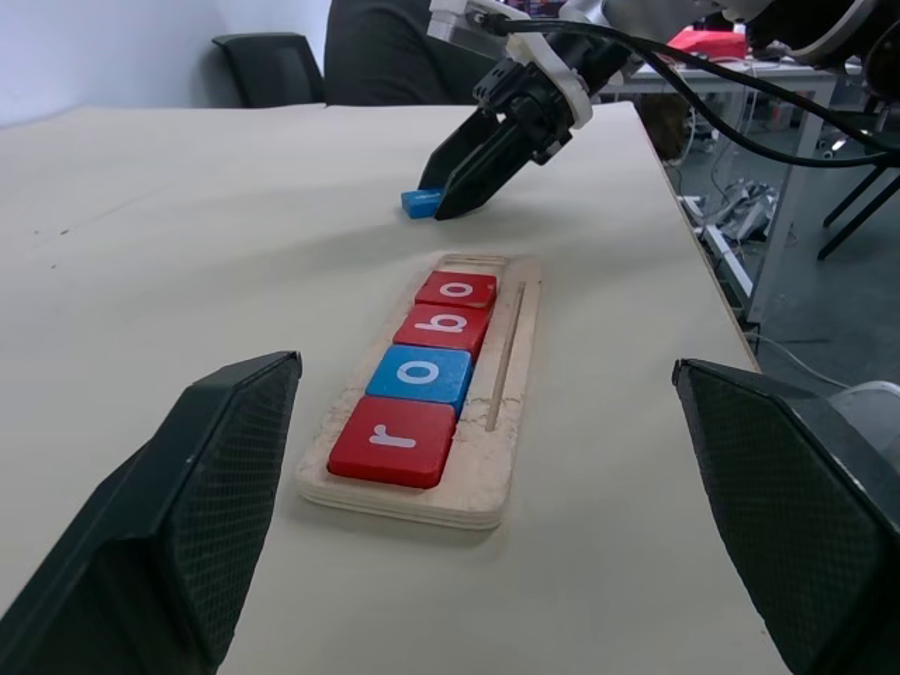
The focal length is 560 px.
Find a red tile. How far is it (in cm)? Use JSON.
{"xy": [395, 442], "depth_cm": 14.9}
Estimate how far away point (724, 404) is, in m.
0.09
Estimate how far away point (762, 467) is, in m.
0.07
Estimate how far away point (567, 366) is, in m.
0.20
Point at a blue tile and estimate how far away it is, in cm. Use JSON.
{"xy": [414, 373], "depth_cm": 17.5}
